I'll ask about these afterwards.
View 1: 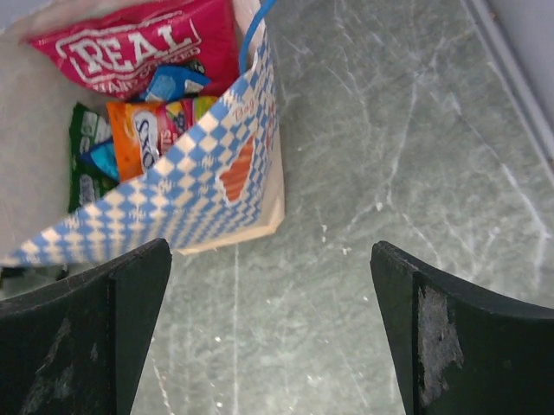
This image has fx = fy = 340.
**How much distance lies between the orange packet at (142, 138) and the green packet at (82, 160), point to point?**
0.086 m

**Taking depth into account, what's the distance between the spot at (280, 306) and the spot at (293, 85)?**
0.313 m

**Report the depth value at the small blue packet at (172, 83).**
0.373 m

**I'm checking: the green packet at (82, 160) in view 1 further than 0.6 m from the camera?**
No

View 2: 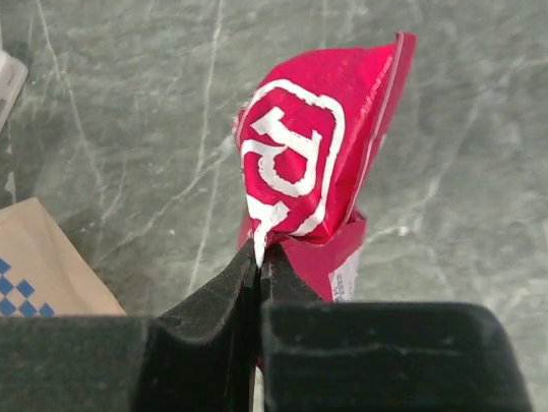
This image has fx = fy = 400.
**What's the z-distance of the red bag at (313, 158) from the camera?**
0.132 m

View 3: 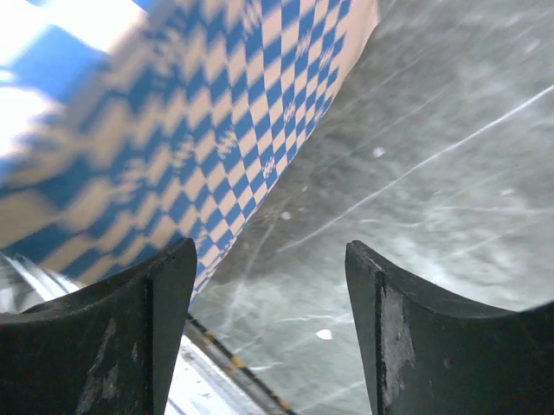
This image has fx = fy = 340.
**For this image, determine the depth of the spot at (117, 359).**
0.078 m

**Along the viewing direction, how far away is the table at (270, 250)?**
0.303 m

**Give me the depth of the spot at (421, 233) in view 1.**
0.434 m

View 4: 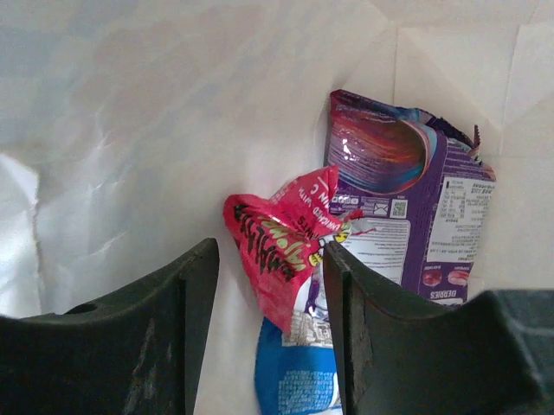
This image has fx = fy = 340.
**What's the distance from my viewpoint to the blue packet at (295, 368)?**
0.191 m

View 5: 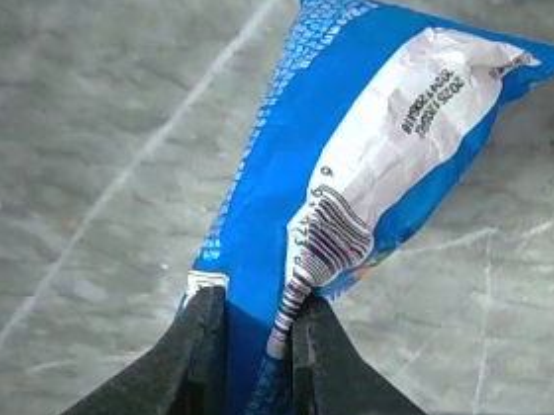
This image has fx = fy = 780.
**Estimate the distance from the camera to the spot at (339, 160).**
0.134 m

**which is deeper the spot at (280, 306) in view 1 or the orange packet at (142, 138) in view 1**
The spot at (280, 306) in view 1

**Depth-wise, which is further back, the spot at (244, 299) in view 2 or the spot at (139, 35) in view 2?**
The spot at (139, 35) in view 2

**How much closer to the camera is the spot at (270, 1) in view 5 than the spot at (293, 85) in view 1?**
0.289 m

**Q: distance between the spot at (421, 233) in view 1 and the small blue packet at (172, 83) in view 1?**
0.350 m

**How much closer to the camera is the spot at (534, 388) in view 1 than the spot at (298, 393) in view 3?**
0.237 m

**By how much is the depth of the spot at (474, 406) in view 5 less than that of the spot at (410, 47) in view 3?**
0.043 m

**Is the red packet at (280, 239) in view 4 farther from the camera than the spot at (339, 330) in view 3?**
No

